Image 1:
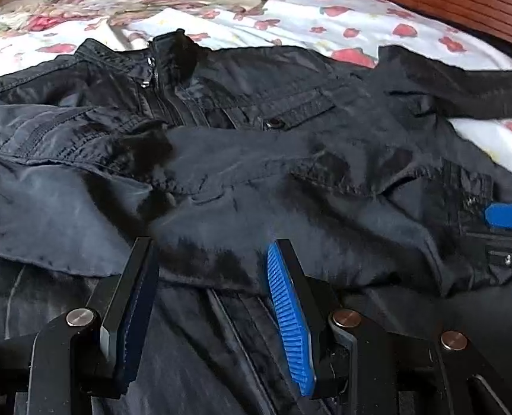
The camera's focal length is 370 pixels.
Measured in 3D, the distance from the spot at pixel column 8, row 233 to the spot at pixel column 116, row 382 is 13.7 cm.
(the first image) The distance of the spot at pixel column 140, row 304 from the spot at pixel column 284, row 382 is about 8.0 cm.
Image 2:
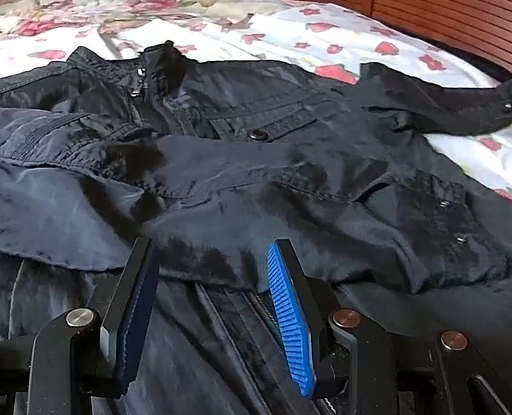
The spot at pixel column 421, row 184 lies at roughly 24.3 cm from the camera.
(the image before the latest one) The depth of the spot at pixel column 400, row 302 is 16.8 cm.
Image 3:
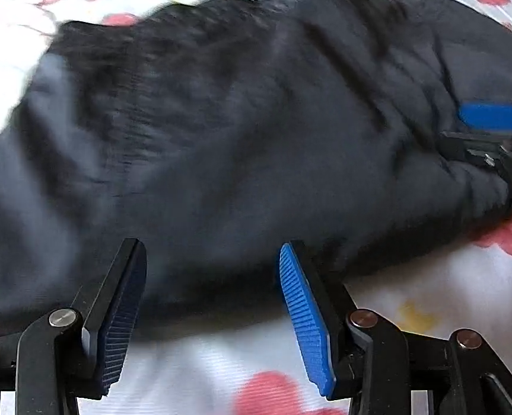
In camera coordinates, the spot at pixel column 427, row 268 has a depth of 18.8 cm.
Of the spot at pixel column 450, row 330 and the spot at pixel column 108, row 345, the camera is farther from the spot at pixel column 450, row 330.
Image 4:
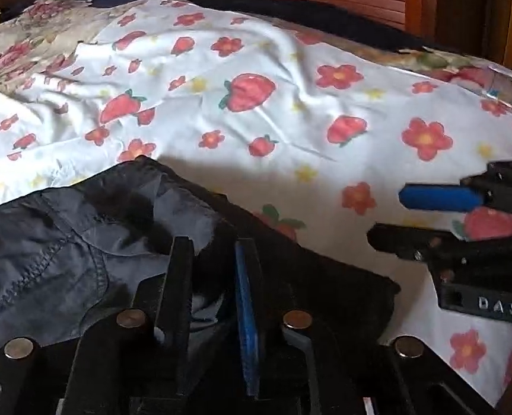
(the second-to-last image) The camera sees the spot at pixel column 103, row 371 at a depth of 6.8 cm.
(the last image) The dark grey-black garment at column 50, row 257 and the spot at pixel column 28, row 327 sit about 4.5 cm from each other.
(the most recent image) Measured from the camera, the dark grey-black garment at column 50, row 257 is 19.2 cm away.
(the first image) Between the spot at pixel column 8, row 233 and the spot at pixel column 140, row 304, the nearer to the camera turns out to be the spot at pixel column 140, row 304.
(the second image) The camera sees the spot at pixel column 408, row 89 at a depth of 36.2 cm.
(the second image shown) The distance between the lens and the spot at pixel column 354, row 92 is 35.4 cm.
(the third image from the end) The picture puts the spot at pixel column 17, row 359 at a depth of 6.4 cm.
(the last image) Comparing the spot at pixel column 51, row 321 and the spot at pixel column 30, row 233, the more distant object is the spot at pixel column 30, row 233.
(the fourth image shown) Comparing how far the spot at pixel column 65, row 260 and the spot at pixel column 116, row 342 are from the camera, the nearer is the spot at pixel column 116, row 342.
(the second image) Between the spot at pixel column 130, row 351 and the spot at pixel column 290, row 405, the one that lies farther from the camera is the spot at pixel column 290, row 405.
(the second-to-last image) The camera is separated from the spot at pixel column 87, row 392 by 6.6 cm.
